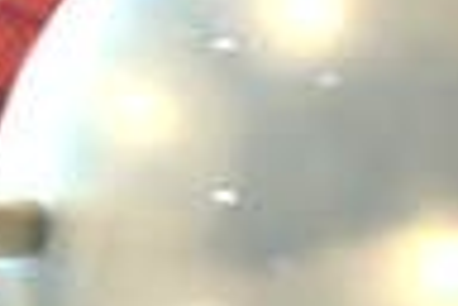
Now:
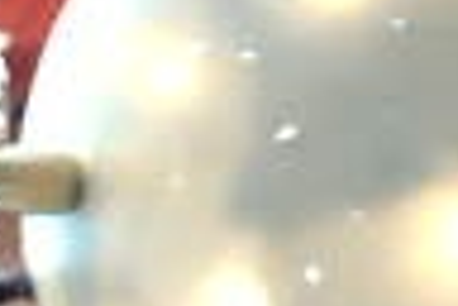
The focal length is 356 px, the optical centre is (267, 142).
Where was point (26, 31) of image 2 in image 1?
[0, 70]
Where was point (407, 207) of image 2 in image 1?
[353, 252]
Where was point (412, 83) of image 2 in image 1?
[355, 130]
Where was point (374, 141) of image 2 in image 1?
[320, 187]
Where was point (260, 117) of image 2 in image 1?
[212, 164]
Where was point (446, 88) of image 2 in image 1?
[387, 134]
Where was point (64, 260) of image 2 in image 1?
[27, 303]
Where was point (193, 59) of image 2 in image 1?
[151, 107]
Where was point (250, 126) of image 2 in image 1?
[203, 173]
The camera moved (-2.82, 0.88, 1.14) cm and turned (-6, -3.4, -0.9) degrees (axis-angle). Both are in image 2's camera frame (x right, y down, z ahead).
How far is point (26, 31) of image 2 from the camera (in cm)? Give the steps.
Same point in image 1: (0, 70)
Lens distortion: too large to triangulate
Estimated depth ≈ 154.1 cm
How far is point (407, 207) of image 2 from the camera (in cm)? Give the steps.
Same point in image 1: (353, 252)
Lens distortion: too large to triangulate
Estimated depth ≈ 28.5 cm
